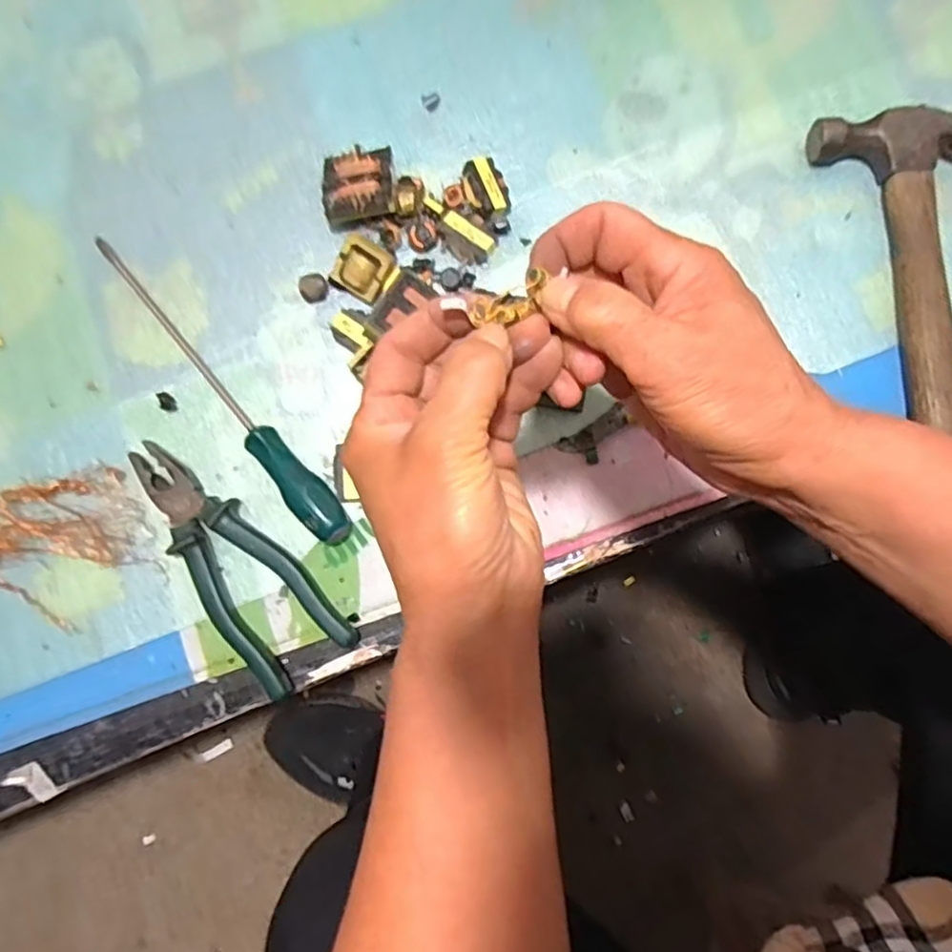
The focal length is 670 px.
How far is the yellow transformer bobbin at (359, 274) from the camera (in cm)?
47.9
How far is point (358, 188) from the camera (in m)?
0.479
